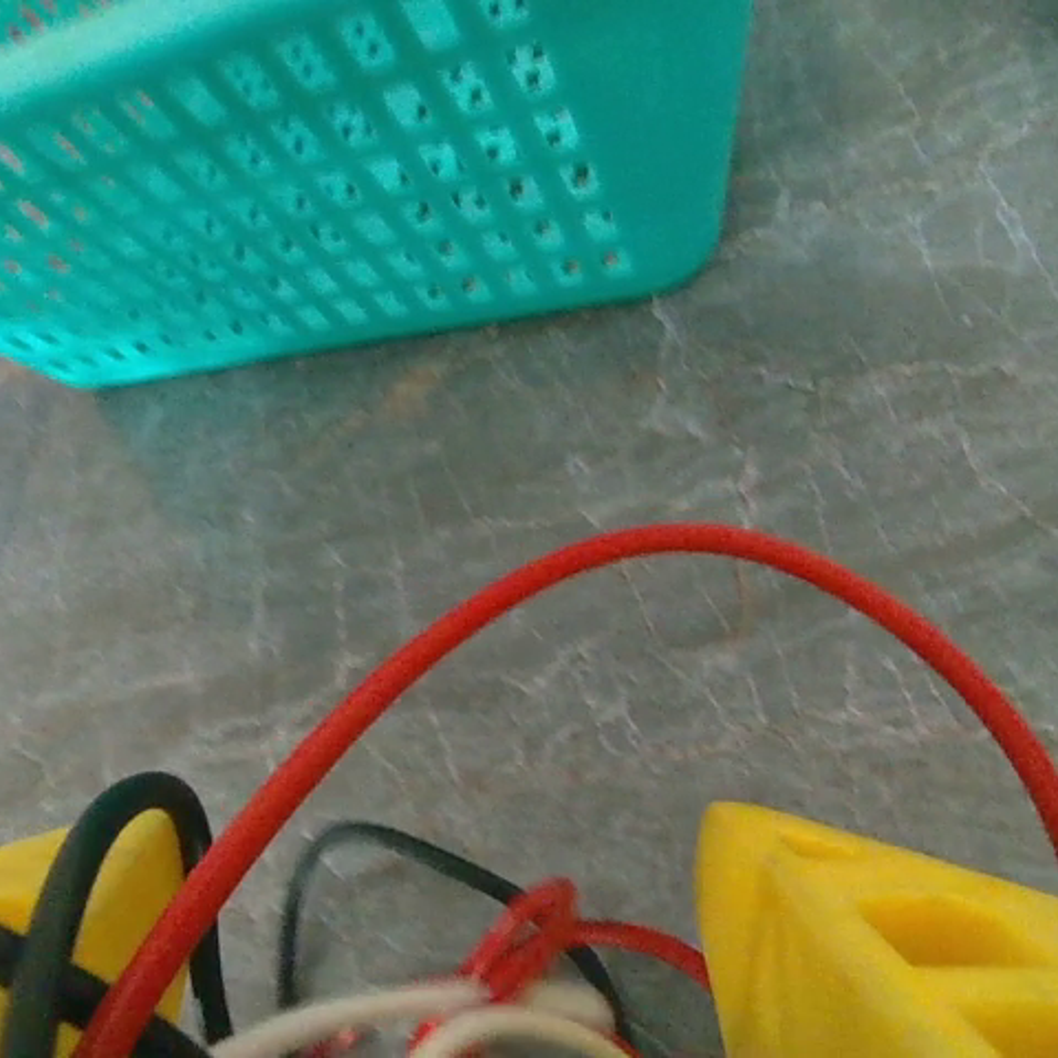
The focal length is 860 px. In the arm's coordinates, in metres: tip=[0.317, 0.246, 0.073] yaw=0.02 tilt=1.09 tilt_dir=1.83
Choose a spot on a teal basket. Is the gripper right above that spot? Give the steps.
Teal basket: at (135, 188)
Where the gripper would land: (591, 922)
Offset right in the image: about -0.054 m
Offset up in the image: about 0.117 m
Image right, in the arm's axes = (cos(yaw), sin(yaw)) = (cos(0.02), sin(0.02)) = (1.000, 0.020)
Image up, in the arm's axes = (-sin(yaw), cos(yaw)) = (-0.020, 1.000)
Move = offset right * image right + offset up * image up = -0.054 * (1.000, 0.020) + 0.117 * (-0.020, 1.000) = (-0.056, 0.116) m
New position = tip + move = (0.317, 0.246) + (-0.056, 0.116) = (0.261, 0.362) m
Distance to move = sqrt((-0.056)^2 + 0.116^2) = 0.129 m
Lined up (within 0.02 m)? 0.129 >= 0.02, so no
